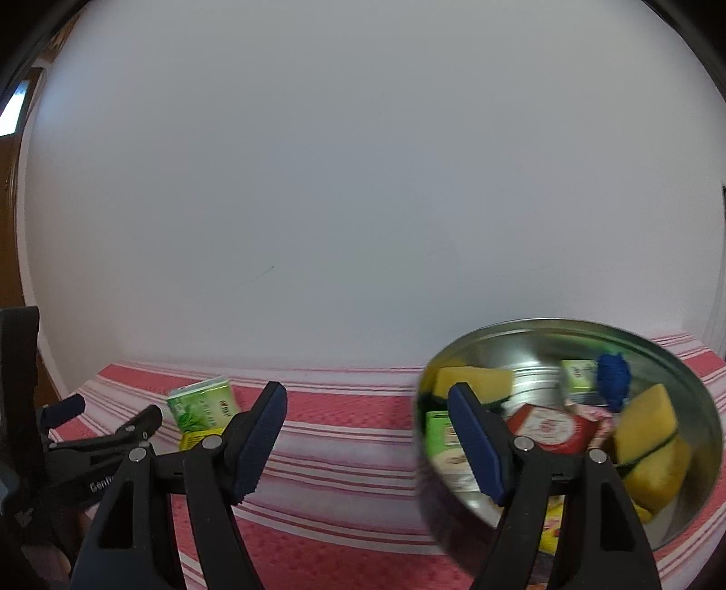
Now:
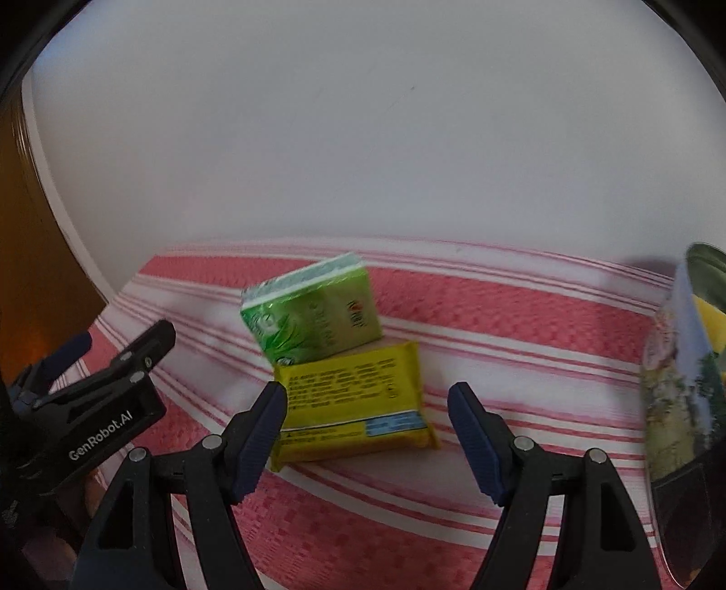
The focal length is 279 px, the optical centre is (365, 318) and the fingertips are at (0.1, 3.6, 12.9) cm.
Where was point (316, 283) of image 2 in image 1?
[204, 389]
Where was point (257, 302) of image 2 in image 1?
[175, 396]
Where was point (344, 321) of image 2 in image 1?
[219, 411]
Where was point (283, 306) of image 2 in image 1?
[187, 399]
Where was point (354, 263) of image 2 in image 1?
[223, 381]
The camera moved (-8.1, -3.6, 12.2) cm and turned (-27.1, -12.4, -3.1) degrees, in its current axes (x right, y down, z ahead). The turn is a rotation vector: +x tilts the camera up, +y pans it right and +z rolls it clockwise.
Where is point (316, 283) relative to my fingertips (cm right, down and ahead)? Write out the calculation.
Same point in image 1: (204, 389)
Lens distortion: too large to triangulate
Depth by eye ~ 16.6 cm
Right of the camera = (x - centre x) * depth / focal length = (316 - 365) * 16.6 / 279 = -2.9 cm
Down from the camera = (y - centre y) * depth / focal length = (283 - 318) * 16.6 / 279 = -2.1 cm
Offset = (right, down, depth) - fingertips = (-2.9, -2.1, 16.6) - (0.1, 3.6, 12.9) = (-3.0, -5.7, 3.7) cm
If I closed now, would that point be between the fingertips? no
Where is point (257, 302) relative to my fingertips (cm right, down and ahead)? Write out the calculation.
Same point in image 1: (175, 396)
Lens distortion: too large to triangulate
Depth by eye ~ 16.4 cm
Right of the camera ~ -6.7 cm
Down from the camera ~ -1.0 cm
Offset = (right, down, depth) - fingertips = (-6.7, -1.0, 16.4) - (0.1, 3.6, 12.9) = (-6.8, -4.6, 3.5) cm
If I closed now, would that point be between the fingertips? no
